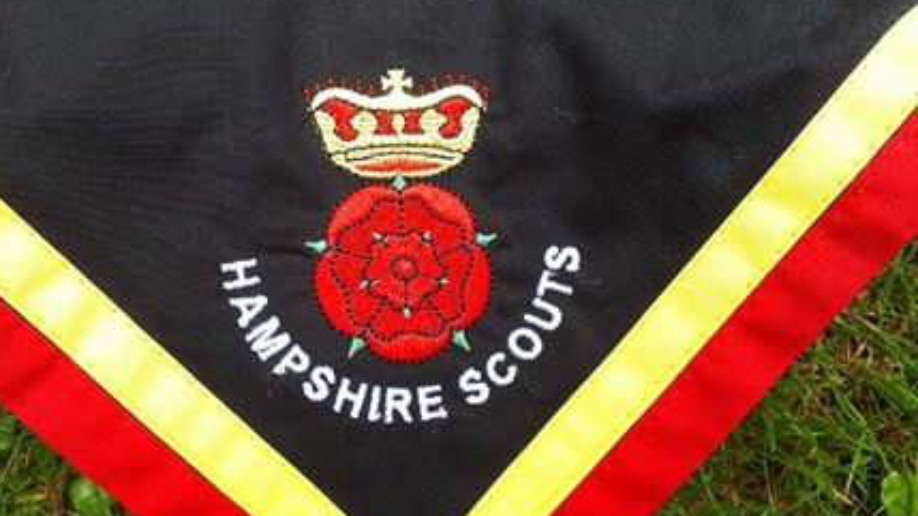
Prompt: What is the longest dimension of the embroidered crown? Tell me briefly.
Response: 0.036 meters end to end.

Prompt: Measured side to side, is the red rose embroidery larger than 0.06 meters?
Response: no

